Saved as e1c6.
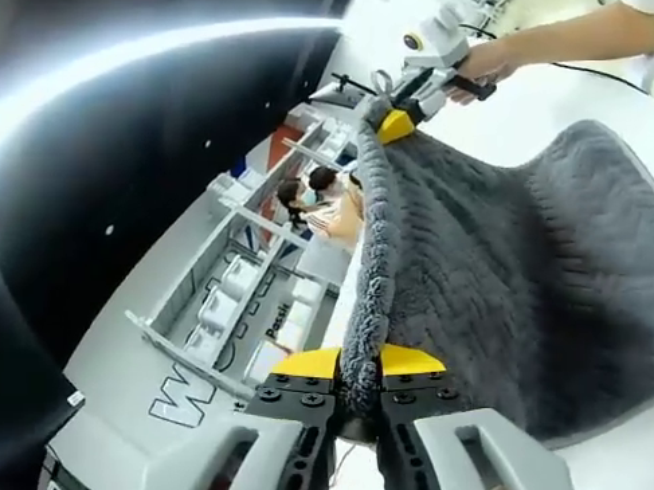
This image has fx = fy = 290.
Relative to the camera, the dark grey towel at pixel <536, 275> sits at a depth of 0.6 feet.
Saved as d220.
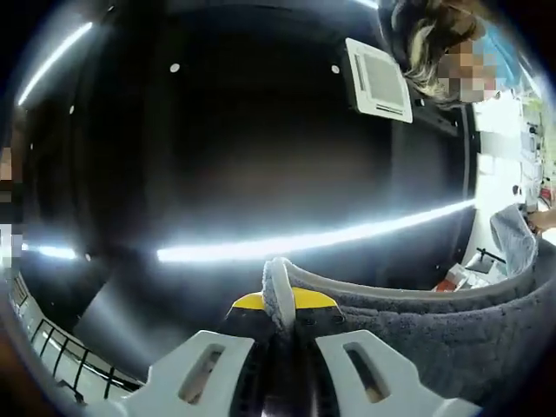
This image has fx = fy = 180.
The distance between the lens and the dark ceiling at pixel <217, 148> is 4.8 feet.
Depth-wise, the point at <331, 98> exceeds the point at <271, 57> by 0.8 feet.
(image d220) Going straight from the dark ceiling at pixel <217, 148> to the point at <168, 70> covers 3.1 feet.
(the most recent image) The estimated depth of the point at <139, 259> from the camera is 5.0 feet.
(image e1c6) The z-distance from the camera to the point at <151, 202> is 8.3 feet.
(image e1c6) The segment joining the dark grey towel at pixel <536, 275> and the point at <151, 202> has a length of 10.3 feet.
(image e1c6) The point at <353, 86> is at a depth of 6.8 feet.
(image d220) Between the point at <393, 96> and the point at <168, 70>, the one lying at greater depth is the point at <393, 96>.
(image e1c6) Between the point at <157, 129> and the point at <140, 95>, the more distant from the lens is the point at <157, 129>.
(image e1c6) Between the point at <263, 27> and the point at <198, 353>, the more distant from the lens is the point at <263, 27>.
